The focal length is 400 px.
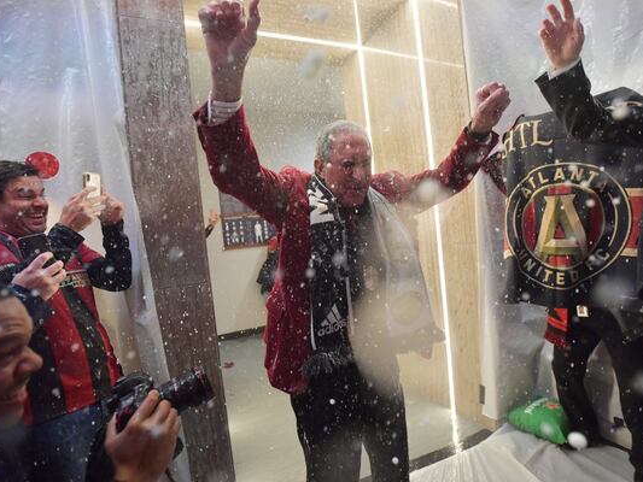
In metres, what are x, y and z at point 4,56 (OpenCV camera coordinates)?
(-0.94, -0.55, 1.19)

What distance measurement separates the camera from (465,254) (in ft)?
6.33

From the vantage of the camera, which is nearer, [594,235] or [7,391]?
[7,391]

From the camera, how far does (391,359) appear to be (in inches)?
45.9

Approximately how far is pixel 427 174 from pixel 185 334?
1.03 meters

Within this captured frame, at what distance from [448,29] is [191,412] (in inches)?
78.2

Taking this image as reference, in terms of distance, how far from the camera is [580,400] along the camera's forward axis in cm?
160

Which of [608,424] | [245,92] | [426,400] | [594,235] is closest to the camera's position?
[594,235]

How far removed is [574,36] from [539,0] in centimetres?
70

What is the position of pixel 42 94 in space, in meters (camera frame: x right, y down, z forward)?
(-0.86, -0.46, 1.25)

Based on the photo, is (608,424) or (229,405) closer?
(608,424)

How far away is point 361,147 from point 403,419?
80cm

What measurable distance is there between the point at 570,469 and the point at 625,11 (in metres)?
1.66

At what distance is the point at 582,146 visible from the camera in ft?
4.38

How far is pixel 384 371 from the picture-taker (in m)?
1.15

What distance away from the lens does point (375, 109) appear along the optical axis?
7.56 ft

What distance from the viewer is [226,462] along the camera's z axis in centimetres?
151

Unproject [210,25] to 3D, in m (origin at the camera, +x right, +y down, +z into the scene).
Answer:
(-0.20, -0.39, 0.72)

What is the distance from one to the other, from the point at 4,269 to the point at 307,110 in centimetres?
285

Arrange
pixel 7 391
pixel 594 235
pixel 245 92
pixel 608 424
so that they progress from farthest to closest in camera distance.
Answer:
pixel 245 92 > pixel 608 424 > pixel 594 235 > pixel 7 391

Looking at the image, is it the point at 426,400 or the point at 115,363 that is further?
the point at 426,400

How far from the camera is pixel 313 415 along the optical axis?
3.53ft

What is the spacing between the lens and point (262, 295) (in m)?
3.95
